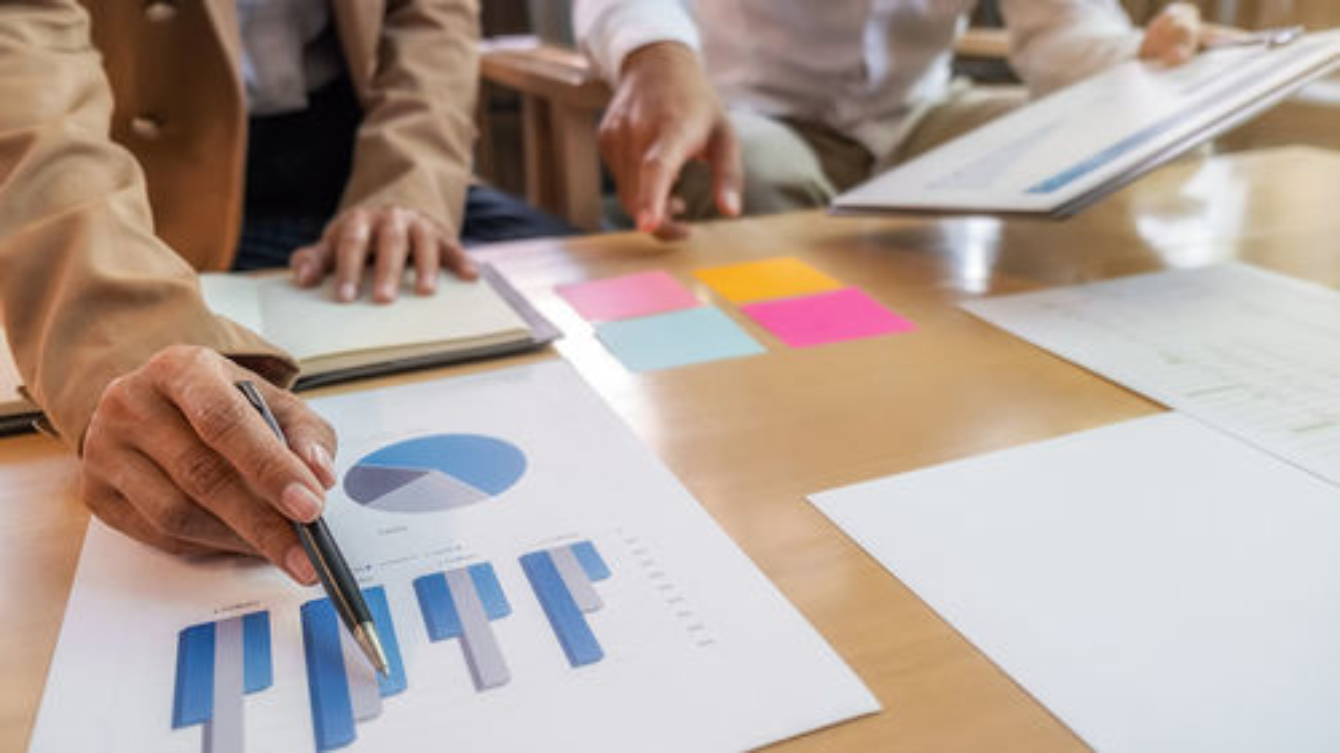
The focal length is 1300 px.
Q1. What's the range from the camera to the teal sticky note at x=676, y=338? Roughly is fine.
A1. About 60 centimeters.

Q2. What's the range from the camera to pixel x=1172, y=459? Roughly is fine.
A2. About 47 centimeters.

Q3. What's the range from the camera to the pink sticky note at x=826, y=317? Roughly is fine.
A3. About 63 centimeters.

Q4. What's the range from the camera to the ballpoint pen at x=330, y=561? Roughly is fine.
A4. About 39 centimeters.

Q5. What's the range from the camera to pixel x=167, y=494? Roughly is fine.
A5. About 42 centimeters.

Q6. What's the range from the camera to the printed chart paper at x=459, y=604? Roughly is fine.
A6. About 40 centimeters.

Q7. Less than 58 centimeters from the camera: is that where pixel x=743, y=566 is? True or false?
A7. True.

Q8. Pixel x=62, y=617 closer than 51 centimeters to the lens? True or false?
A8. True.

